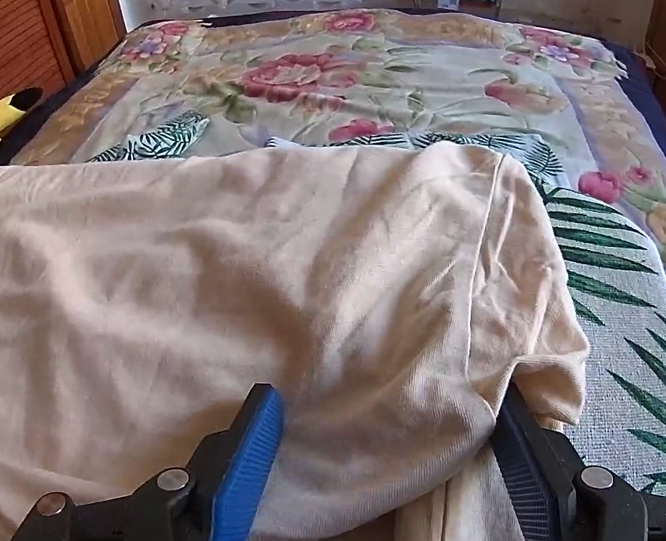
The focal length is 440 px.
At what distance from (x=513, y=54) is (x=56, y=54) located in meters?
1.243

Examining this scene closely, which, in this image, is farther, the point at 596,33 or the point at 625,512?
the point at 596,33

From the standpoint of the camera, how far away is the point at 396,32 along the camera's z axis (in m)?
1.064

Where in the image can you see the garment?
[171,310]

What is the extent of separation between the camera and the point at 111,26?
169.2 cm

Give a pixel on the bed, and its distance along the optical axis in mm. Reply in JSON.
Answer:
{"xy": [386, 79], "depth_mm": 901}

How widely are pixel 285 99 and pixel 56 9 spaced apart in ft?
2.617

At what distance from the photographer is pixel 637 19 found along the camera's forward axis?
1308 mm

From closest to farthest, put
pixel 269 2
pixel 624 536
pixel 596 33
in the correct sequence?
1. pixel 624 536
2. pixel 596 33
3. pixel 269 2

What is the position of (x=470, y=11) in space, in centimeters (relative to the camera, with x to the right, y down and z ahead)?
(46.8, -94.4, 135.1)

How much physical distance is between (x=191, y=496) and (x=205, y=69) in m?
1.141

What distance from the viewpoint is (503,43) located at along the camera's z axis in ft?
3.258

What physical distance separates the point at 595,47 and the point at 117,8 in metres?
2.005

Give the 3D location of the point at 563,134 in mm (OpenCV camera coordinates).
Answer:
(432, -265, 736)

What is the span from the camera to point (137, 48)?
110.3cm

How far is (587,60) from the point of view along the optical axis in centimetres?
94.6

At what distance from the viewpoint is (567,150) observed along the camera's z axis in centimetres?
70.2

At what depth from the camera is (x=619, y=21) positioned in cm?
134.4

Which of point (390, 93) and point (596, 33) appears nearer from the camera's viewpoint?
point (390, 93)
